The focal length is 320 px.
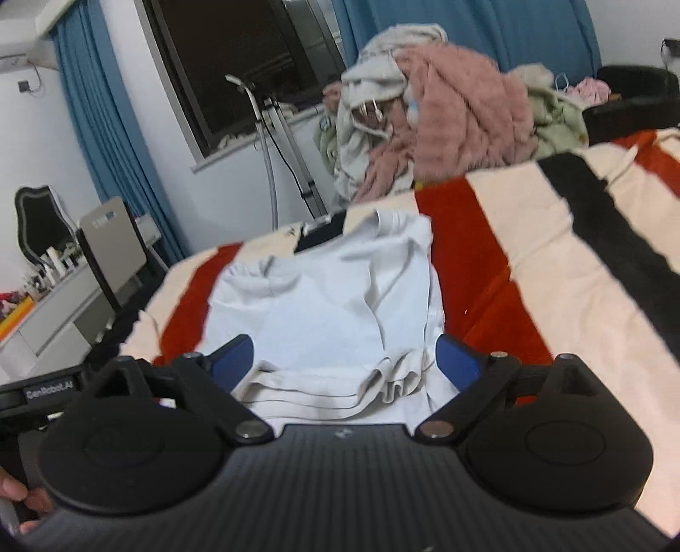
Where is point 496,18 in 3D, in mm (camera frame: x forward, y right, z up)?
(1024, 714, 1163)

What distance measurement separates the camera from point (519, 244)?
0.309 meters

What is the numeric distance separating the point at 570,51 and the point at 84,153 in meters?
2.852

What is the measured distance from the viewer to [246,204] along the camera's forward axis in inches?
64.30

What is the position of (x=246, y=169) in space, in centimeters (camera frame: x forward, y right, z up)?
(154.4, -51.9, 49.7)

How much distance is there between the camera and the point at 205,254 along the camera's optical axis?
1.940ft

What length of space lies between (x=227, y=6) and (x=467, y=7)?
1.240 m

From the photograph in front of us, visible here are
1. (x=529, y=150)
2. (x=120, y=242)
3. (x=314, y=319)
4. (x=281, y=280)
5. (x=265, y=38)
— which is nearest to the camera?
(x=314, y=319)

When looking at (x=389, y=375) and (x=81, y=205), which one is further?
(x=81, y=205)

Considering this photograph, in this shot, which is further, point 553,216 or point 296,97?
point 296,97

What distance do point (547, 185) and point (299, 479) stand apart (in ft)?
1.487

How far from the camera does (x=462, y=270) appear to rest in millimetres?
305

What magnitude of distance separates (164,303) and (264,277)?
0.238m

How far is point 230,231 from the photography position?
171.7cm

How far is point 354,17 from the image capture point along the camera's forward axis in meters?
1.091

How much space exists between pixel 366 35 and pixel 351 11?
0.139m

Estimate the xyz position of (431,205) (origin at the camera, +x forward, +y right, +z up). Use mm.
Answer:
(438, 123, 85)

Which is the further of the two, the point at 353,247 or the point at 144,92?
the point at 144,92

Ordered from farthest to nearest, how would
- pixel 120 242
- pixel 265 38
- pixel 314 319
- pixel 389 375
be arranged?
1. pixel 265 38
2. pixel 120 242
3. pixel 314 319
4. pixel 389 375

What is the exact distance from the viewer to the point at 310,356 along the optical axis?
0.879ft

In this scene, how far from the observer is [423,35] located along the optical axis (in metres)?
0.888

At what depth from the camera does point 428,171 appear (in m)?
0.879

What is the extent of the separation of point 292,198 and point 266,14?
1.043m
